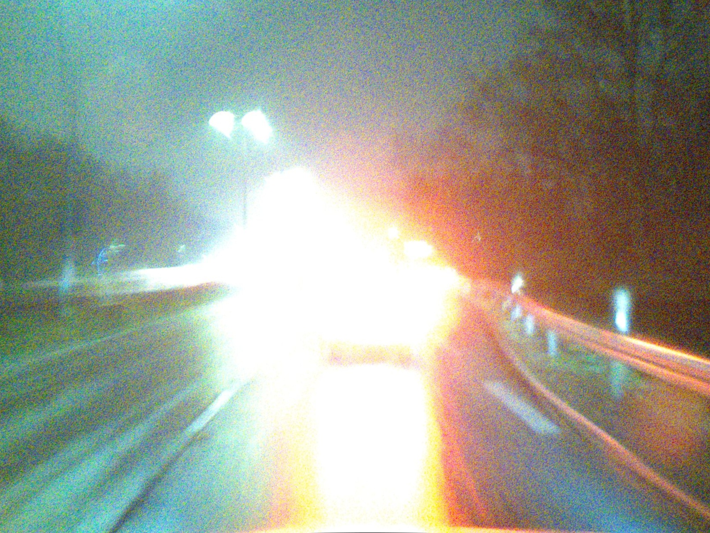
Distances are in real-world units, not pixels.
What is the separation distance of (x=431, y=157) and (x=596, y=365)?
4338cm

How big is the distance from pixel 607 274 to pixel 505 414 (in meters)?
10.6

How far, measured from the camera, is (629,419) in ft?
23.2

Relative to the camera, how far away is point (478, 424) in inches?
276

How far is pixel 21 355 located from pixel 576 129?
17270 mm

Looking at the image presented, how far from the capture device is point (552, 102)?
858 inches

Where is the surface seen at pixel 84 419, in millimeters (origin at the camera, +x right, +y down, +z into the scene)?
(-2651, 1425, 7087)

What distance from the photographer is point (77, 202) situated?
17117 mm

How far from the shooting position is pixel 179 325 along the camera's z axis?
17866 millimetres

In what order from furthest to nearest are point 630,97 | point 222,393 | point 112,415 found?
point 630,97, point 222,393, point 112,415

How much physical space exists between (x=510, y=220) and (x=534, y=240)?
1.25 m

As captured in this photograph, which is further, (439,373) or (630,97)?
(630,97)

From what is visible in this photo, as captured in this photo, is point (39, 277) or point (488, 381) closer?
point (488, 381)

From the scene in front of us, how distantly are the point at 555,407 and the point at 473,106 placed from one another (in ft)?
74.0

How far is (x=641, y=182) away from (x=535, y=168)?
7.91m

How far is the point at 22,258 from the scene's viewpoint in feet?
146

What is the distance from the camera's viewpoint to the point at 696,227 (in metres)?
14.0

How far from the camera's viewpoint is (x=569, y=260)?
1124 inches

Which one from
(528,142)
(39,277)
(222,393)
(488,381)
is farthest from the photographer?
(39,277)

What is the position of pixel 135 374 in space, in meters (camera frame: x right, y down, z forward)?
(-3.02, 1.42, 9.93)

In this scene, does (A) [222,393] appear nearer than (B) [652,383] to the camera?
Yes

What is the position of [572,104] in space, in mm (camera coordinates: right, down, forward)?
(6629, -4697, 21662)

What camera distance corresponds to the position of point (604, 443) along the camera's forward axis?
634cm
